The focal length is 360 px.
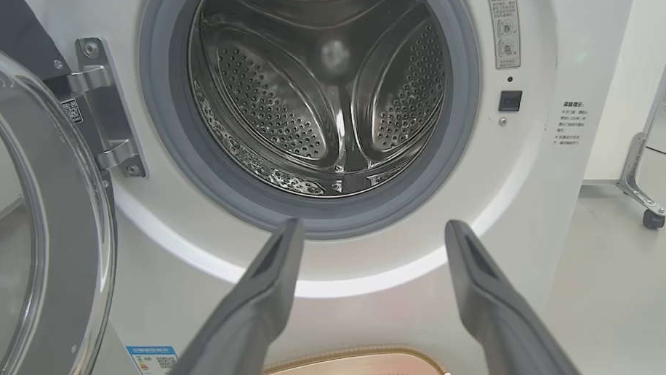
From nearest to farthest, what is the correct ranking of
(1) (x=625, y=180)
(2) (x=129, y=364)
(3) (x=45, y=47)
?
(3) (x=45, y=47), (2) (x=129, y=364), (1) (x=625, y=180)

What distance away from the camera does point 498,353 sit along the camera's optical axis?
6.3 cm

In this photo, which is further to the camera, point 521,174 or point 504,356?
point 521,174

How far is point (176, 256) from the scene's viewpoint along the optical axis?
1.456 ft

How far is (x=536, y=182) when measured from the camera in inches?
13.96

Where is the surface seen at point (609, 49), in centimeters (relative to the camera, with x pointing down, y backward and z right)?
(-12.7, -29.4, 25.2)

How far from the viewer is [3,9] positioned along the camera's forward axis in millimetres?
263

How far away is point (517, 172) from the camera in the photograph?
0.36 metres

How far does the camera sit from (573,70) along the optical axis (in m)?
0.30

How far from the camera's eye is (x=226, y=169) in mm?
420

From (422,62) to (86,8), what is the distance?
0.52 metres

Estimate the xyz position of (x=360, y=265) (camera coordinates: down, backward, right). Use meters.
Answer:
(0.100, -0.447, 0.036)

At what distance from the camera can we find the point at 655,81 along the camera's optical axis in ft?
2.84

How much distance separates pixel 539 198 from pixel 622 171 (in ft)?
3.07

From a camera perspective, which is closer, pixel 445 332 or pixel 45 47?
pixel 45 47

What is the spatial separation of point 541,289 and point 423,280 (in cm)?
16.0

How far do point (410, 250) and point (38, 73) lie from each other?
0.39 meters

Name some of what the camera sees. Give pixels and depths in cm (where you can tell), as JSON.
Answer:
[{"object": "grey rubber ring", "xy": [166, 98]}, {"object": "shiny steel drum", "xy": [323, 75]}, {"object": "metal hinge", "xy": [105, 110], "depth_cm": 38.2}]
